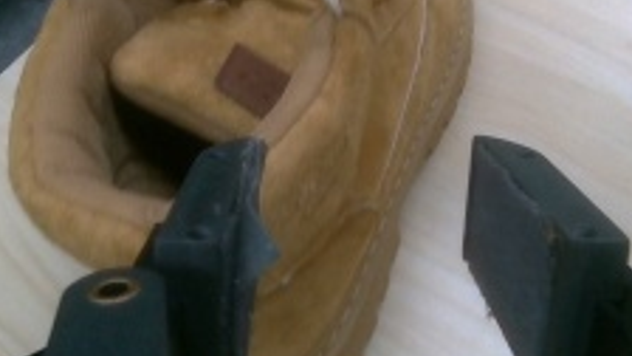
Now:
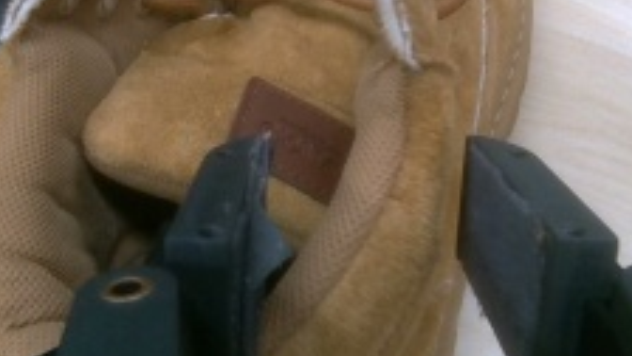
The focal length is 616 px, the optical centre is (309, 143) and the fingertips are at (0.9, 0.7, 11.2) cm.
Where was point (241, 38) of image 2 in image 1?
[231, 21]
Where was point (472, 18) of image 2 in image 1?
[413, 19]
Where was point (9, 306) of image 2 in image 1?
[56, 161]
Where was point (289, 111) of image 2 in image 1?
[263, 69]
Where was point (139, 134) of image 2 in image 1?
[151, 66]
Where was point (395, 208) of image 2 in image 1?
[318, 103]
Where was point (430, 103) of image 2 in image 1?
[348, 37]
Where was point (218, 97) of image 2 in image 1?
[211, 52]
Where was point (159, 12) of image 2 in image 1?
out of view
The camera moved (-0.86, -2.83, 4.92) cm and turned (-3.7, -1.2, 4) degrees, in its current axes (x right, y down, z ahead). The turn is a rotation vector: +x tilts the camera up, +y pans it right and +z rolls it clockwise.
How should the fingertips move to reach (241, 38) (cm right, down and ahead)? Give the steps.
Match in image 1: (231, 21)
Lens distortion: small
With the camera's turn undone = (231, 21) rotated by (3.7, 1.2, -4) degrees = (233, -15)
Shift in y = -15 − 38 = -53 px
Pixels from centre = -15 − 143 = -158 px
Depth = (focal length × move down − pixels from centre × move ahead) / shift = (616 × (-2.83) − (-158) × 4.92) / (-53) = (-1743.28 − (-777.36)) / (-53) = -965.92 / (-53) = 18.2 cm
Right of the camera = (x − centre x) × depth / focal length = (241 − 309) × 18.2 / 616 = -2.0 cm
Down from the camera = (y − centre y) × depth / focal length = (38 − 143) × 18.2 / 616 = -3.1 cm
From the fingertips = (right, down, depth) − fingertips = (-2.0, -3.1, 18.2) − (0.9, 0.7, 11.2) = (-2.9, -3.8, 7.0) cm
Between the fingers? no
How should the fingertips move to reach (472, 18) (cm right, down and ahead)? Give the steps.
Match in image 1: (413, 19)
Lens distortion: small
With the camera's turn undone = (413, 19) rotated by (3.7, 1.2, -4) degrees = (418, -31)
Shift in x = 418 − 472 = -54 px
Pixels from centre = 418 − 309 = 109 px
Depth = (focal length × move right − pixels from centre × move ahead) / shift = (616 × (-0.86) − 109 × 4.92) / (-54) = (-529.76 − 536.28) / (-54) = -1066.04 / (-54) = 19.7 cm
Right of the camera = (x − centre x) × depth / focal length = (472 − 309) × 19.7 / 616 = 5.2 cm
Down from the camera = (y − centre y) × depth / focal length = (18 − 143) × 19.7 / 616 = -4.0 cm
From the fingertips = (right, down, depth) − fingertips = (5.2, -4.0, 19.7) − (0.9, 0.7, 11.2) = (4.3, -4.7, 8.5) cm
Between the fingers? no
